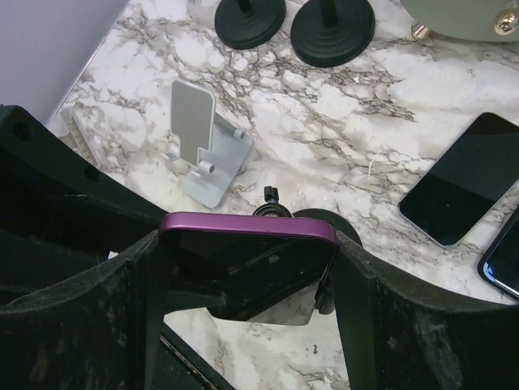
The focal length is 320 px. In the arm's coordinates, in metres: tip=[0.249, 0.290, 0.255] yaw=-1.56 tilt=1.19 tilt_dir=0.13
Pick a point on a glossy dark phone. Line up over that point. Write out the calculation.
Glossy dark phone: pixel (247, 260)
Where the gripper would land: (249, 239)
Gap right in the image ≈ 0.004 m
Gap up in the image ≈ -0.011 m
Image right, in the arm's axes = (cos(yaw), sin(yaw)) = (cos(-1.56), sin(-1.56)) = (0.011, -1.000)
Image up, in the arm's axes = (-sin(yaw), cos(yaw)) = (1.000, 0.011)
Move = gap right × image right + gap up × image up = 0.004 × (0.011, -1.000) + (-0.011) × (1.000, 0.011) = (-0.011, -0.004) m
Goal = tip + move = (0.249, 0.290) + (-0.011, -0.004) = (0.238, 0.286) m
Distance to move = √((-0.011)² + (-0.004)²) = 0.012 m
Already lined up (within 0.02 m)? 0.012 < 0.02, so yes
